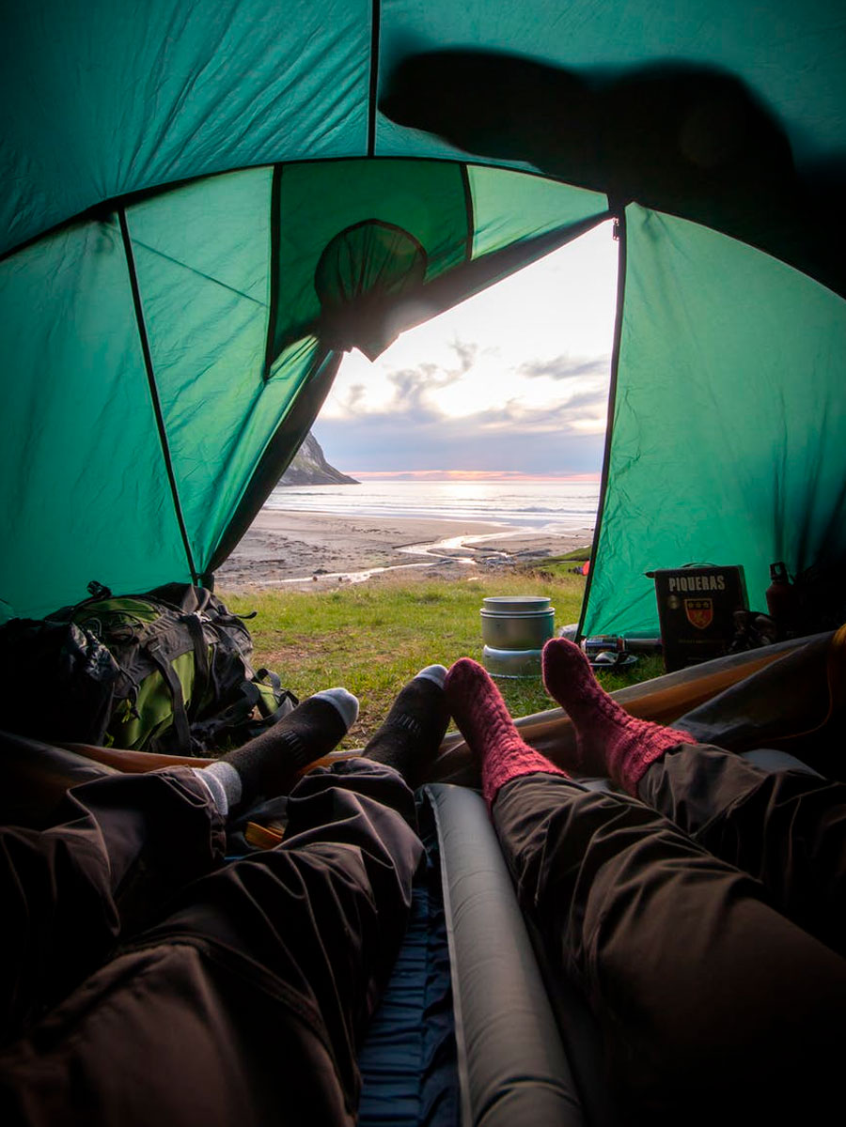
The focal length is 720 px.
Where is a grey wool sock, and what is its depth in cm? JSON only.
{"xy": [283, 748], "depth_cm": 103.6}
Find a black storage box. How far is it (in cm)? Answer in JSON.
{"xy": [697, 612], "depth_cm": 151.1}
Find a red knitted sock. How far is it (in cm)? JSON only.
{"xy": [603, 720], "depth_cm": 102.2}
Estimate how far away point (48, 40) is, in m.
0.867
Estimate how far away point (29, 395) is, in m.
1.266
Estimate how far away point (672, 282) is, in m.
1.381
